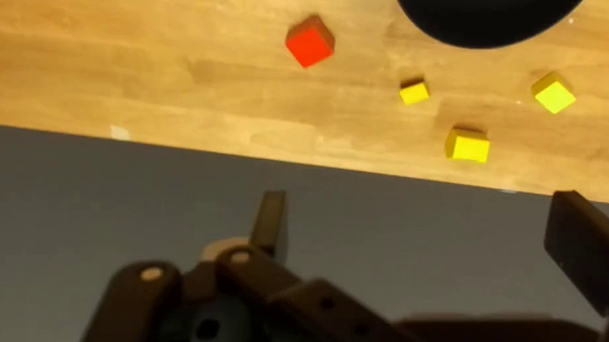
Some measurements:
Need depth of the black bowl seen at (491,0) from the camera. (in cm) Answer in JSON.
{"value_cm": 44.4}
camera to the yellow block seen at (467,147) distance pls
(in cm) Answer in JSON.
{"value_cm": 57.0}
Judging by depth only, is the point at (275,42) nearer to the viewer than the point at (223,261)? Answer in JSON.
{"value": false}
